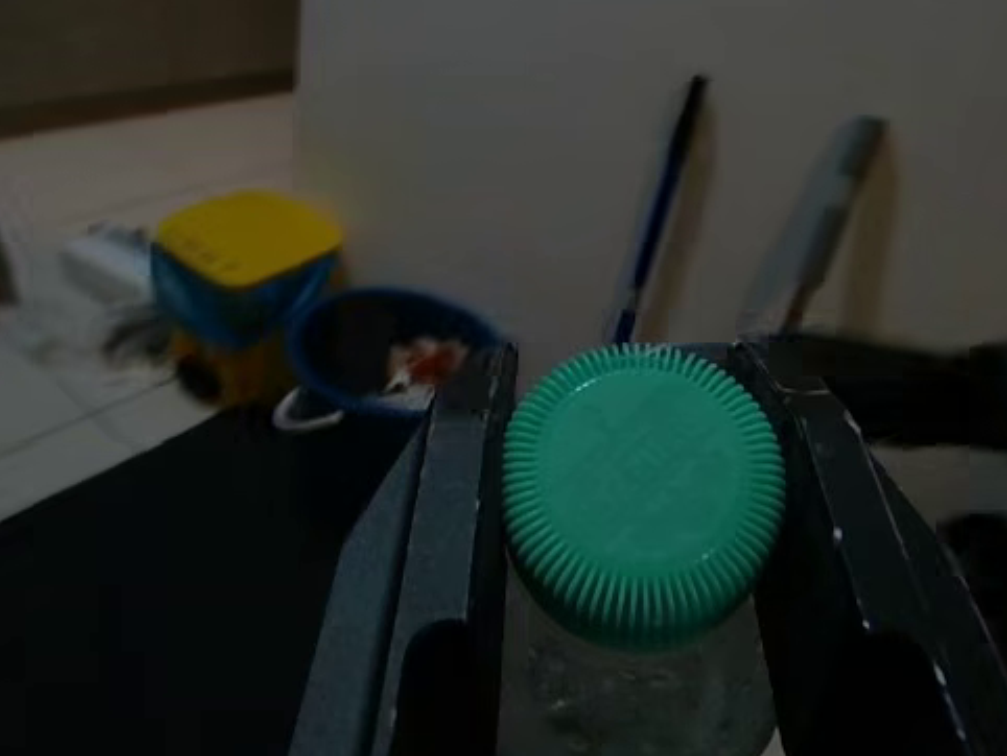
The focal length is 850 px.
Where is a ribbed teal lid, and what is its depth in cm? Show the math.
Pixel: (644, 485)
Edge pixels: (504, 498), (782, 498)
Size in pixels = 782 - 504 = 278 px
True size ~ 2.6 cm
Distance = focal length * true size / size in pixels = 850 * 2.6 / 278 = 7.9 cm
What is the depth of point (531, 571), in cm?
7.9
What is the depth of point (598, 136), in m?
1.00
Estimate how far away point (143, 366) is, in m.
1.33
